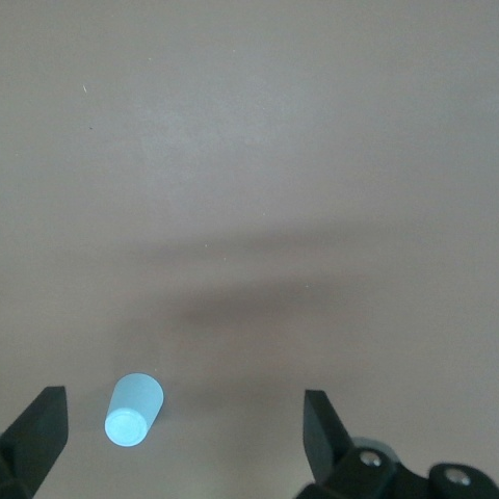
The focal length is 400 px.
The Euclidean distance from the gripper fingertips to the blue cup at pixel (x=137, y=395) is 43 cm.
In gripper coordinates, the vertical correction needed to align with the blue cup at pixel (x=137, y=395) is 19 cm down.
